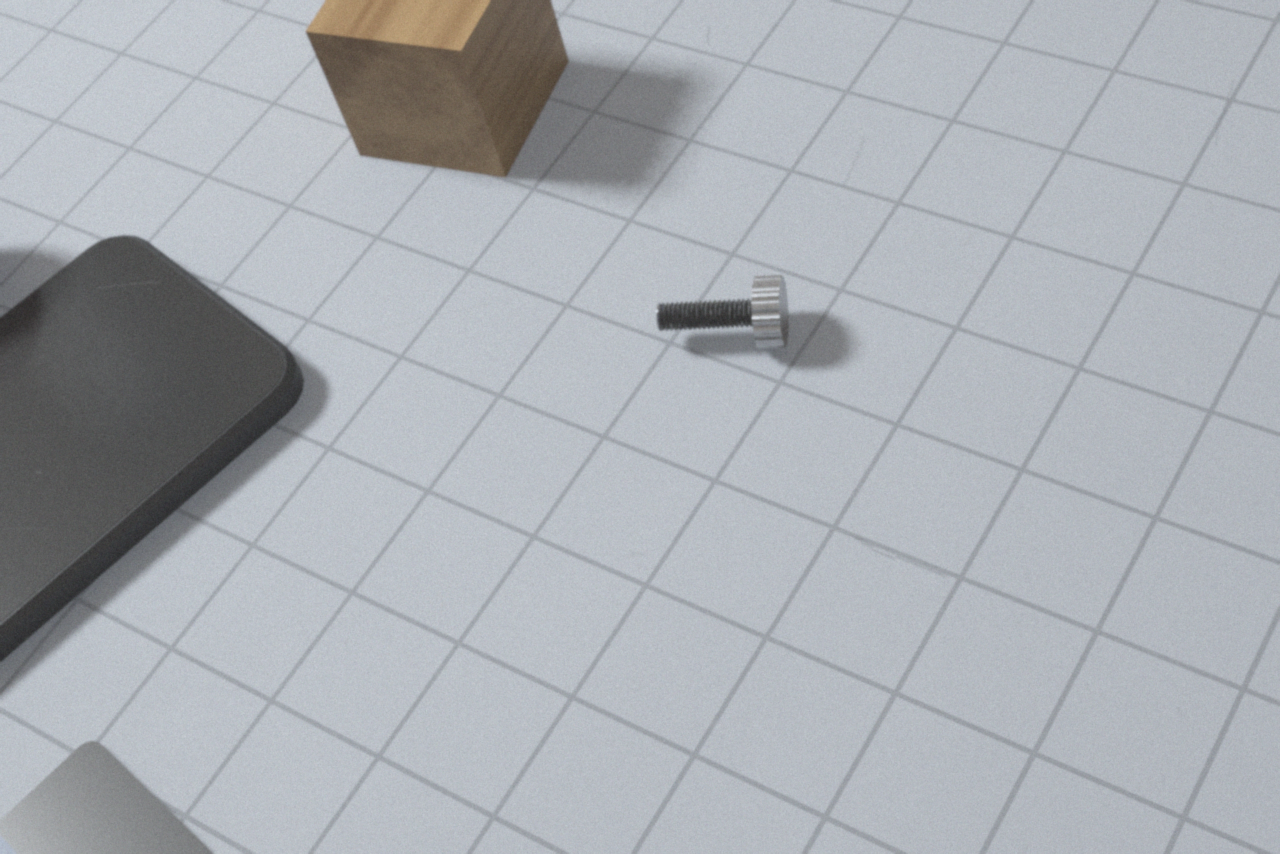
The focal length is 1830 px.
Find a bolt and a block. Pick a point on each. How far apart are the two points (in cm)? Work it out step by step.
Bolt: at (736, 313), depth ≈ 36.3 cm
Block: at (440, 76), depth ≈ 39.0 cm
Gap across the image ≈ 8.1 cm
Depth gap = 39.0 − 36.3 = 2.7 cm
Total distance = √(gap across the image² + depth gap²) = √(8.1² + 2.7²) = 8.5 cm
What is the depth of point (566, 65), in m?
0.429
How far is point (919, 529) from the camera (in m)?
0.335
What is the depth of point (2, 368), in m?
0.394
